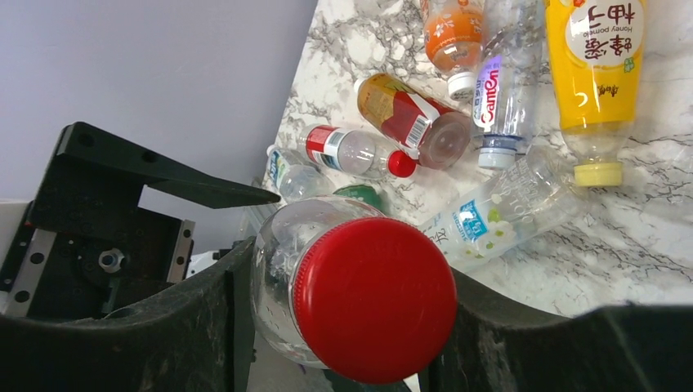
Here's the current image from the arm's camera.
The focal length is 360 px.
Looking at the blue-white label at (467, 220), would the red cap at (373, 285) have to come closer to the camera or go farther from it to end up there? -> farther
hey, quick one: if someone slid the red cap at (373, 285) over to the yellow bottle, would it be getting closer to the camera or farther from it? -> farther
Direction in the image for moving the red cap at (373, 285) to the yellow bottle? Answer up or down. -> up
